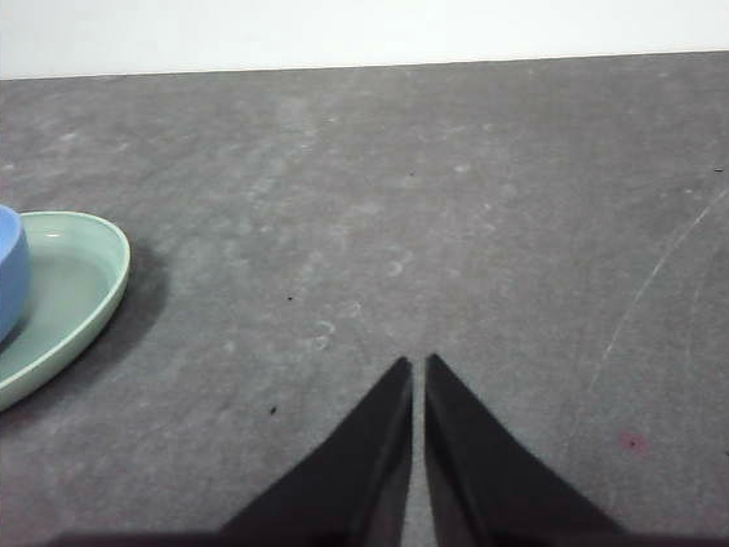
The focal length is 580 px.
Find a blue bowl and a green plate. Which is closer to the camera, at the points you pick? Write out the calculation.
Blue bowl: pixel (10, 276), depth: about 29.6 cm
Green plate: pixel (79, 253), depth: about 38.0 cm
Comparison: 29.6 < 38.0
Closer: blue bowl
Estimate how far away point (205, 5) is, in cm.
70.4
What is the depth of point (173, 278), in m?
0.368
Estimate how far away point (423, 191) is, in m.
0.440
